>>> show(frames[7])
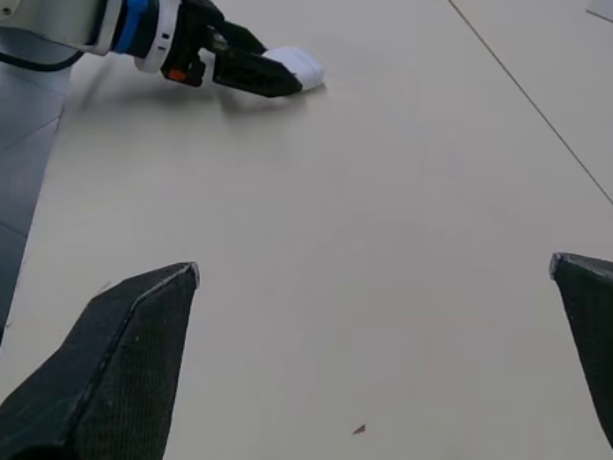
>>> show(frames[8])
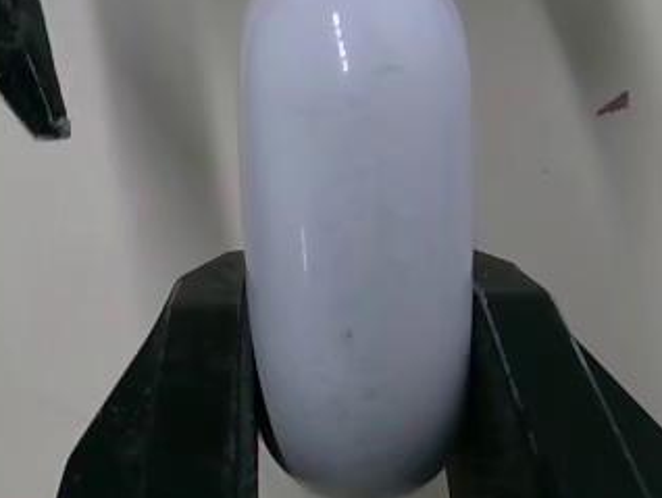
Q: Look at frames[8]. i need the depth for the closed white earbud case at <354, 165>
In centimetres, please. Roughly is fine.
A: 7 centimetres
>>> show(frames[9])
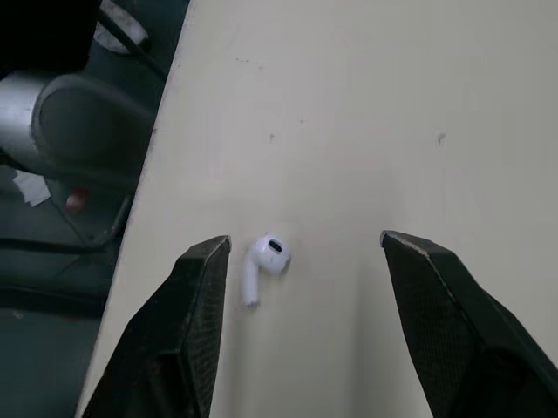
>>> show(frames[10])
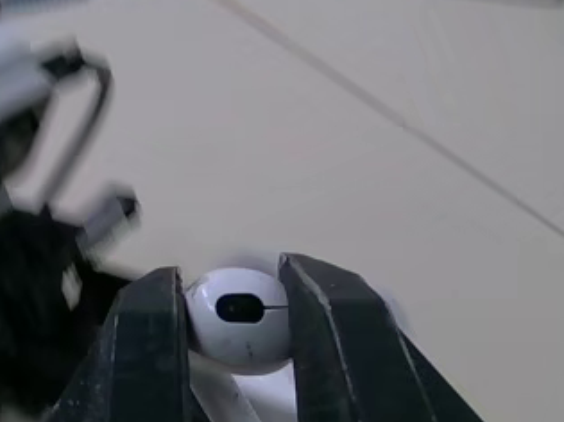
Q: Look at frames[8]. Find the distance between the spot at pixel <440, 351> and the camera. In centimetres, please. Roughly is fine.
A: 7 centimetres
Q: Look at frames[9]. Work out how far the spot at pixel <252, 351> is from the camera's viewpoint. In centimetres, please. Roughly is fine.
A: 15 centimetres
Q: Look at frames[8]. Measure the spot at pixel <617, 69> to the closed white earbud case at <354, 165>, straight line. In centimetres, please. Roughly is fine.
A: 12 centimetres
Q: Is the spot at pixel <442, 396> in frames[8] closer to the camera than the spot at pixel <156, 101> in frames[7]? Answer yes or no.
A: yes
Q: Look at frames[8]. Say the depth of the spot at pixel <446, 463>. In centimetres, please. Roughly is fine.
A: 8 centimetres
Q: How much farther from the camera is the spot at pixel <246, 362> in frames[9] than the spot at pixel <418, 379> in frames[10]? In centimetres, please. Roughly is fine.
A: 8 centimetres
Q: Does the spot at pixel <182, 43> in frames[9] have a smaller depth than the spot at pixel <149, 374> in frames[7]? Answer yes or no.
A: no
